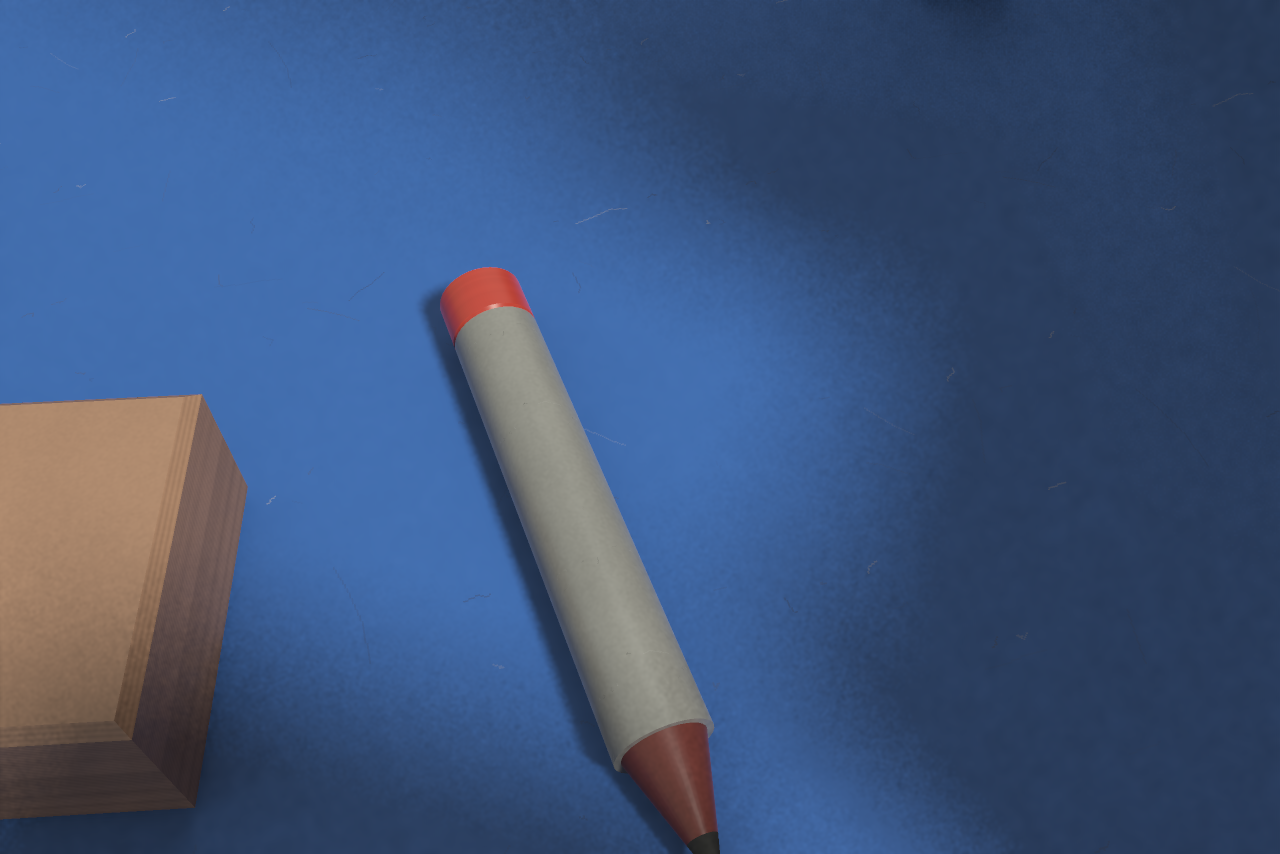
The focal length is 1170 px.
Operator: Which is the more faraway one, pixel column 34, row 212 or pixel column 648, row 757?
Robot: Pixel column 34, row 212 sits farther back.
Operator: Which is the more faraway one, the marker @ column 586, row 556 or pixel column 299, row 355?
Robot: Pixel column 299, row 355 sits farther back.
Operator: Which is the more faraway one, pixel column 972, row 185 or pixel column 617, row 638?
Robot: Pixel column 972, row 185 sits farther back.
Operator: Please report the distance between the lens and pixel column 1279, row 363. Give it in millimeters. Roughly is fine.
Robot: 230 mm.
Operator: How much is the distance from the marker @ column 586, row 556 to pixel column 253, row 506 (millimeters)? Roughly is fine.
Robot: I'd say 66 mm.
Operator: What's the depth of pixel column 253, row 506 in this frame (millimeters)? Roughly is fine.
Robot: It's about 211 mm away.
